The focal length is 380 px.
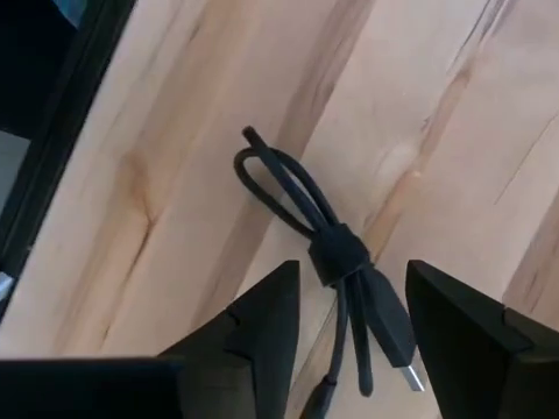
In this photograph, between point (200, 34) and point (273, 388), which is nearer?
point (273, 388)

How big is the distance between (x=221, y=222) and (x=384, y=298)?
0.07 m

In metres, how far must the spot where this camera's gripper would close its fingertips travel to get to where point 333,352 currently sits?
0.04

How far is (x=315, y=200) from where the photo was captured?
0.414 ft

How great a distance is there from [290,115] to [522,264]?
0.333ft

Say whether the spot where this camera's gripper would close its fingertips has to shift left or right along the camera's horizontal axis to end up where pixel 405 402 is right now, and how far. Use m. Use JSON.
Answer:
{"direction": "right", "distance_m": 0.023}

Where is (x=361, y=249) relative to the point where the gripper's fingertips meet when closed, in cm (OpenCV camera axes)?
(0.3, -0.6, 1.1)

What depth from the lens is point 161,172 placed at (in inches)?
6.53

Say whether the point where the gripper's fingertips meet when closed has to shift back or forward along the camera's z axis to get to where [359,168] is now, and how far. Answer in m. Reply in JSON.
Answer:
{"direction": "forward", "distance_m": 0.034}

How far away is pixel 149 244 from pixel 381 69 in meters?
0.12

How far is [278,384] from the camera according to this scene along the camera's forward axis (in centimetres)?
7.8

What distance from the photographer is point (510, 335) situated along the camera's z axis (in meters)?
0.06

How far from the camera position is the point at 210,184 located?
0.522 ft

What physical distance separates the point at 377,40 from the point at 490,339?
11.8cm

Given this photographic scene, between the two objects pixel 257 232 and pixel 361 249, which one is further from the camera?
pixel 257 232

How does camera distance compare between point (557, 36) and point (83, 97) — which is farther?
point (83, 97)

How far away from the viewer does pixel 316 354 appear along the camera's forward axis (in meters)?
0.14

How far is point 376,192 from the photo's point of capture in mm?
139

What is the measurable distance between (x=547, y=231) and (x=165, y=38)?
0.17 metres

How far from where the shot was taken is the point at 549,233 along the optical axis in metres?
0.12

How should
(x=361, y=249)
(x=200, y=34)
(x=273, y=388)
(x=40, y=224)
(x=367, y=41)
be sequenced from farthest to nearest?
1. (x=40, y=224)
2. (x=200, y=34)
3. (x=367, y=41)
4. (x=361, y=249)
5. (x=273, y=388)

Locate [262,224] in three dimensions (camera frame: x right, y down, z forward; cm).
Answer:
(-0.6, 0.6, 15.2)

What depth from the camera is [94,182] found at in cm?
17.6

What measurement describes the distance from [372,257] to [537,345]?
0.274 ft

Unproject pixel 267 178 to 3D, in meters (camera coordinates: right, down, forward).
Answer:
(-0.004, -0.012, 0.152)

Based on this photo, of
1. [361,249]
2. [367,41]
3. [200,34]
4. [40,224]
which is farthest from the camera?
[40,224]

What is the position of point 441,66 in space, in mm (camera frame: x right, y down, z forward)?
(60, -52, 132)
